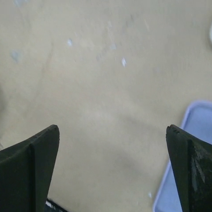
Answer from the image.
Q: Which is farther from the spot the photo was taken from, the spot at (35, 20) or the phone case at (206, 128)?
A: The spot at (35, 20)
Q: How far does the spot at (20, 146) lie from the point of view of this shot in mm?
A: 101 millimeters
Q: What's the distance to the spot at (8, 101) from the camera position in mm?
A: 283 millimeters
Q: Please compute the straight-line distance between the spot at (20, 146) and the spot at (140, 83). Give it in mm.
A: 147 millimeters
Q: Could you estimate how far the spot at (140, 83) is from the camera in mm?
A: 214 millimeters
Q: Is the distance from the camera to the spot at (6, 158) smaller than the distance from the camera to the spot at (2, 13)?
A: Yes
Q: Can you tell how far the spot at (131, 57) is from the camera in mm?
A: 212 millimeters
